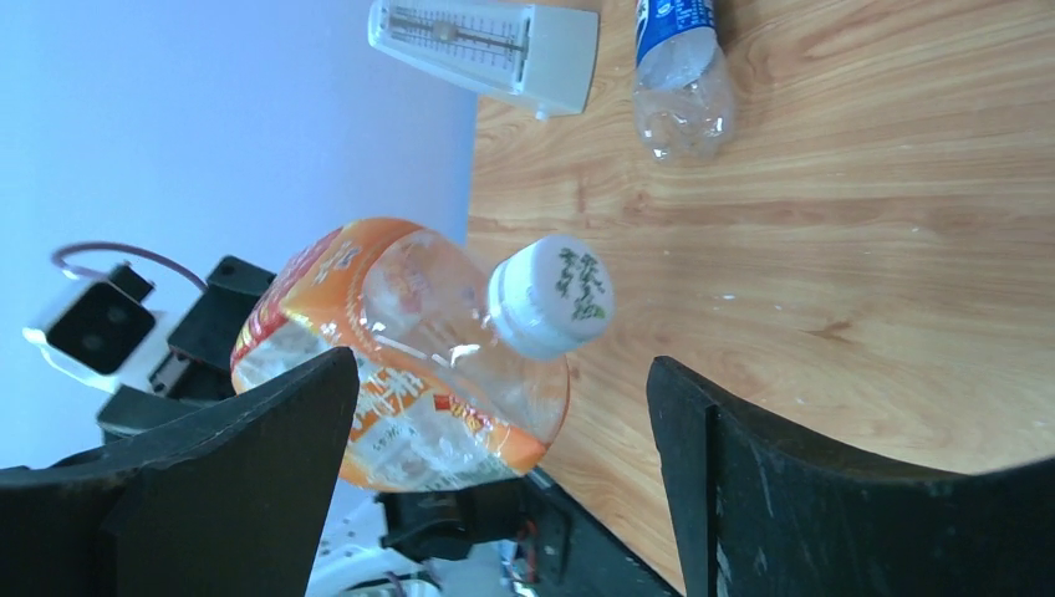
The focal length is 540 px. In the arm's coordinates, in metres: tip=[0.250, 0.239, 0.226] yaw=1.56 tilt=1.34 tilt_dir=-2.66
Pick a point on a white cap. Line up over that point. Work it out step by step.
White cap: pixel (551, 292)
Going straight down, the gripper lands at: (935, 363)
Gap right in the picture ≈ 0.014 m (measured in the arm's xy plane; from this camera angle, the point appears left of the landing spot)
Gap up in the picture ≈ 0.018 m
Picture right, in the arm's axes = (cos(yaw), sin(yaw)) = (cos(1.56), sin(1.56)) = (0.011, 1.000)
Picture up, in the arm's axes = (-sin(yaw), cos(yaw)) = (-1.000, 0.011)
Move = gap right · picture right + gap up · picture up = 0.014 · (0.011, 1.000) + 0.018 · (-1.000, 0.011) = (-0.018, 0.014) m
Target = tip + move = (0.250, 0.239) + (-0.018, 0.014) = (0.232, 0.253) m
Distance to move = √((-0.018)² + 0.014²) = 0.023 m
Lined up before the move (within 0.02 m)? 0.023 ≥ 0.02, so no
